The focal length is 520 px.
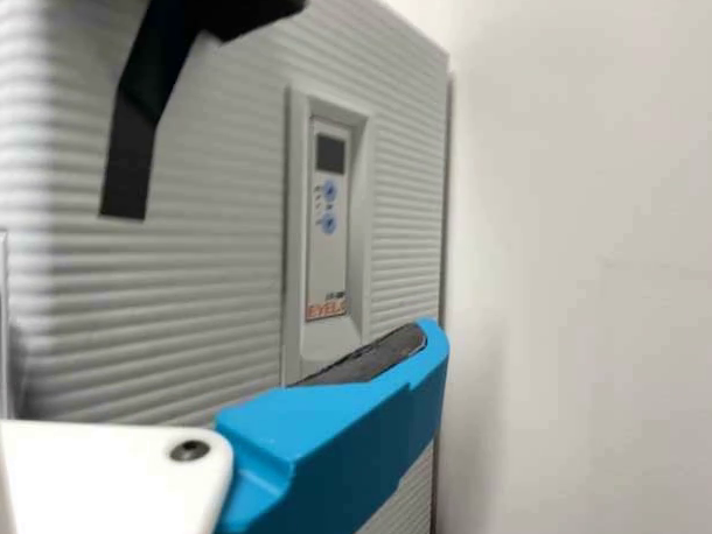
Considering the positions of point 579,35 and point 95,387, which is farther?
point 579,35

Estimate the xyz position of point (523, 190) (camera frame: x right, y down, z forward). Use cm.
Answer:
(10.2, -4.6, 32.1)

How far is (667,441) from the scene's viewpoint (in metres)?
0.269

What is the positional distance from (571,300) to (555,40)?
5.92 inches

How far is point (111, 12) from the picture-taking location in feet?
0.609

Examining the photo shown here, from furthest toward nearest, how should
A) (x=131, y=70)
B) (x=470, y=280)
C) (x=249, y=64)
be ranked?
(x=470, y=280)
(x=249, y=64)
(x=131, y=70)

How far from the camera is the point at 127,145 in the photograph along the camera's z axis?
0.193 m

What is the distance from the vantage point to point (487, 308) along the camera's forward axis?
13.35 inches

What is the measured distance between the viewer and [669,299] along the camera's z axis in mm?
268

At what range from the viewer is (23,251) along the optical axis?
0.175m

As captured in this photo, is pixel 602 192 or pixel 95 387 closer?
pixel 95 387

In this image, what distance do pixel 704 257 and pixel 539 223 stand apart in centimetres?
8.5

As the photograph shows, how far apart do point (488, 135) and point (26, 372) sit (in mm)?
280

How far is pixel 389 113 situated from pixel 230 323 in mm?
152

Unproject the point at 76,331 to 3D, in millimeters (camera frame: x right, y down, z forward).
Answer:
(-98, 23, 185)

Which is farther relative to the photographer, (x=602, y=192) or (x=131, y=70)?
(x=602, y=192)

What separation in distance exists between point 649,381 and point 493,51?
0.214m

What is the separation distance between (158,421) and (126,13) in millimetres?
153

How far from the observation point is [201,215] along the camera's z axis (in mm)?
216

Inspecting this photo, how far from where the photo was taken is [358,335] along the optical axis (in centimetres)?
29.3

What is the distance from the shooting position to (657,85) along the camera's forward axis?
27.1 cm

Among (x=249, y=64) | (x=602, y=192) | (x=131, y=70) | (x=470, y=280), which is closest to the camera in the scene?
(x=131, y=70)

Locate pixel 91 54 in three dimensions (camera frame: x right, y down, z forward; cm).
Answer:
(-9.1, -7.3, 18.2)
